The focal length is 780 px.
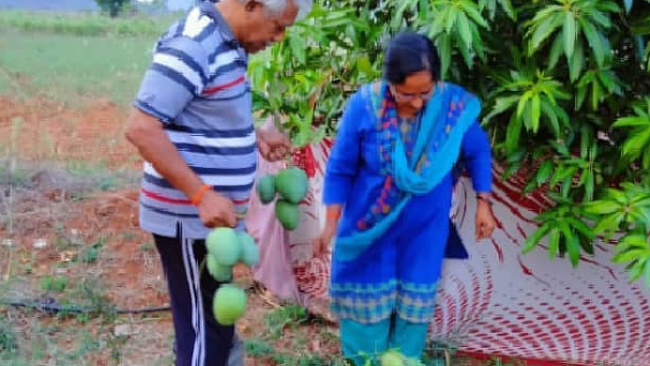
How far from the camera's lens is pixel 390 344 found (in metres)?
2.89

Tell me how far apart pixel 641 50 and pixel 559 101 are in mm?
326

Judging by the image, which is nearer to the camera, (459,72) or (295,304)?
(459,72)

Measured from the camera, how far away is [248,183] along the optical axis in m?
2.30

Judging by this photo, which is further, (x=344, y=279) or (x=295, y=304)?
(x=295, y=304)

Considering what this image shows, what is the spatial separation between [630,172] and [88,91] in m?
9.48

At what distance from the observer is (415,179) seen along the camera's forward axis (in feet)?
8.19

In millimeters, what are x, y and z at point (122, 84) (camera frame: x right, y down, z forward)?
(-3019, -1478, 11943)

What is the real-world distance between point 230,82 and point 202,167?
0.24m

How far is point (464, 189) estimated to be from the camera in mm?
3196

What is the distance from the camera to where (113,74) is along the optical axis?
13037mm

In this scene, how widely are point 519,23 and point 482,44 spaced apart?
212mm

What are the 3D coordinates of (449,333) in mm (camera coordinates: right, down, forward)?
(551, 663, 3392)

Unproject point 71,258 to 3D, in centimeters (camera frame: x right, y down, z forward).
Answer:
(-137, 41, 431)

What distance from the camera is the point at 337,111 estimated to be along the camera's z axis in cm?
337

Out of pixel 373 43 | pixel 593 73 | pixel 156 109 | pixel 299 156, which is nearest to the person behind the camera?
pixel 156 109

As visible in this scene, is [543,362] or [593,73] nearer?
[593,73]

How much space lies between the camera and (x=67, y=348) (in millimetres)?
3465

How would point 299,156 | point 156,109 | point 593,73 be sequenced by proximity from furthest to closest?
point 299,156 > point 593,73 > point 156,109

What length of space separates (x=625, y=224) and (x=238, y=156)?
150 centimetres

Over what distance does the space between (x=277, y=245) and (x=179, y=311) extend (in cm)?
157

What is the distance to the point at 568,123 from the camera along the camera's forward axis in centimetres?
264

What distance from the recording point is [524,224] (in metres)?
3.14
